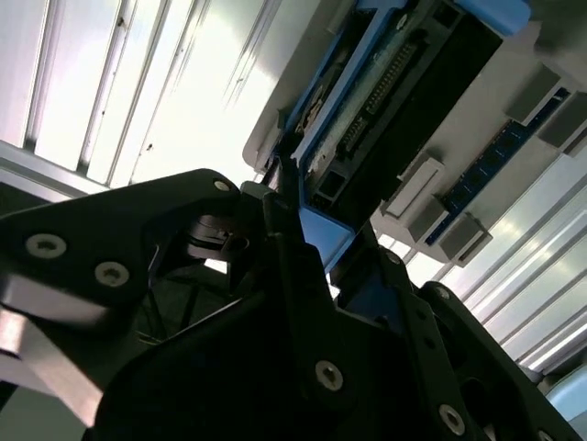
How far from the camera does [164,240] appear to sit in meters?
0.089

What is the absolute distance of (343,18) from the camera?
227 millimetres

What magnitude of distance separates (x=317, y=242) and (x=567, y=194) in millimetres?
283

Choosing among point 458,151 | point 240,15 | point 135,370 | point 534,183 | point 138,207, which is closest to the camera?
point 135,370

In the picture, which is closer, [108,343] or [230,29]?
[108,343]

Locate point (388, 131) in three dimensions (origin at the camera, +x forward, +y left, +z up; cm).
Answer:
(10.5, -2.8, 2.5)

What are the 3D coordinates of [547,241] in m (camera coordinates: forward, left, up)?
(0.324, -0.230, -0.020)

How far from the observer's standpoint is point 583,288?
13.79 inches

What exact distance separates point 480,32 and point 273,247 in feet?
0.247

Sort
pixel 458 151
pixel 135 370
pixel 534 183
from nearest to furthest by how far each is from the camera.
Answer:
pixel 135 370 < pixel 458 151 < pixel 534 183

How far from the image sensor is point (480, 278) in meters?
0.345

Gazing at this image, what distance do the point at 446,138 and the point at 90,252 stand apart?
259 mm

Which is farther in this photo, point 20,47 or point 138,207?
point 20,47

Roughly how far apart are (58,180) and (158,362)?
0.941 feet

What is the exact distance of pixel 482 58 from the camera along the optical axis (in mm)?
94

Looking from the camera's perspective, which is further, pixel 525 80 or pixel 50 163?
pixel 50 163

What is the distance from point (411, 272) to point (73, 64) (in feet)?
1.044

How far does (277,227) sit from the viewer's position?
10.4 centimetres

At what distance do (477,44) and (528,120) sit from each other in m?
0.183

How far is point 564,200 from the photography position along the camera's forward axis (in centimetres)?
30.3

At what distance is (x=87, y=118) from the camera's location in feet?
0.871

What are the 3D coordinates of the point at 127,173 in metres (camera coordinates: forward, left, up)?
(0.289, 0.131, 0.036)

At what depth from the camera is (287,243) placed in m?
0.094
